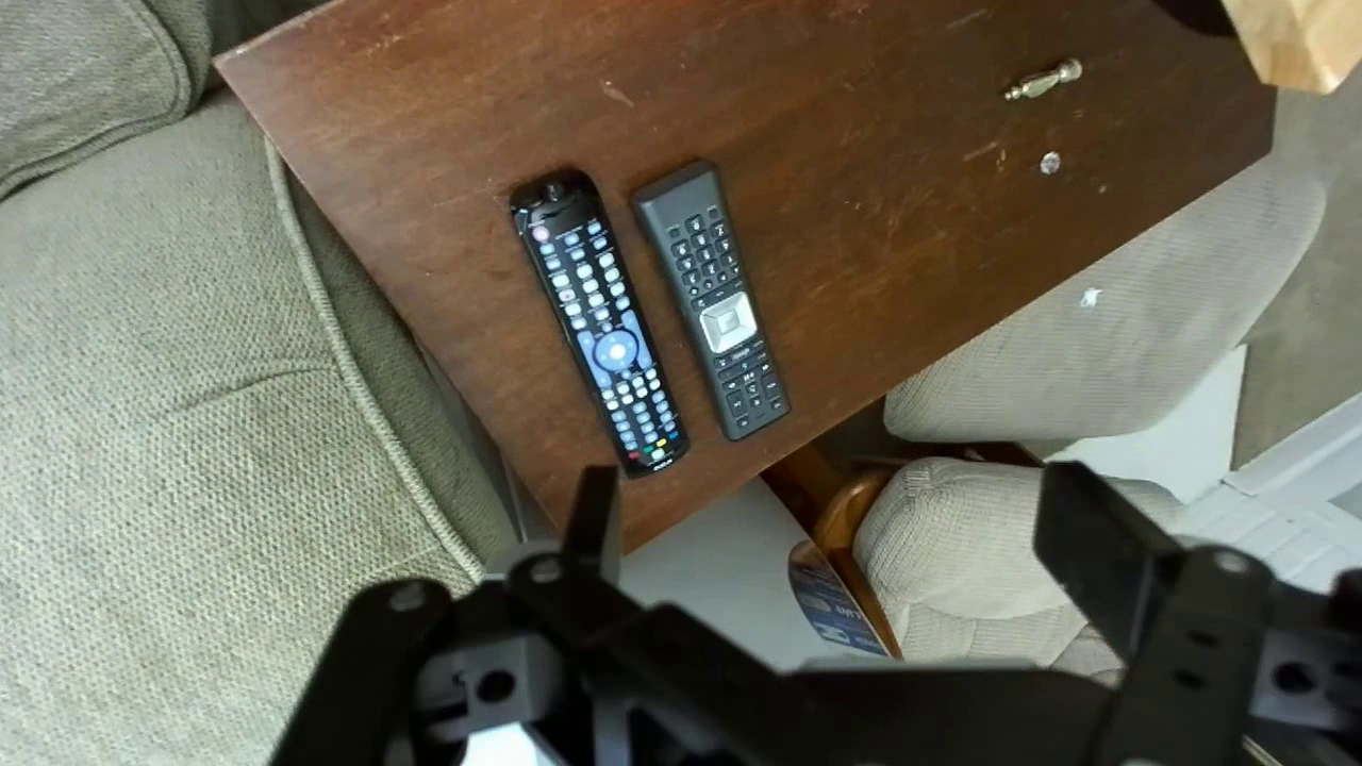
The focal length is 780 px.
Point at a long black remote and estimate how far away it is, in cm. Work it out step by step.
Location: (565, 230)
Edge pixels: (566, 338), (638, 308)
Size in the image = √((638 − 566)² + (338 − 308)²) = 78 px
Real size ≈ 4.5 cm
Depth = focal length × real size ÷ size in the image = 780 × 4.5 ÷ 78 = 45.0 cm
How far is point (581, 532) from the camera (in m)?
0.13
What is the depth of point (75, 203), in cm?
43.1
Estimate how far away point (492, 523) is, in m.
0.43
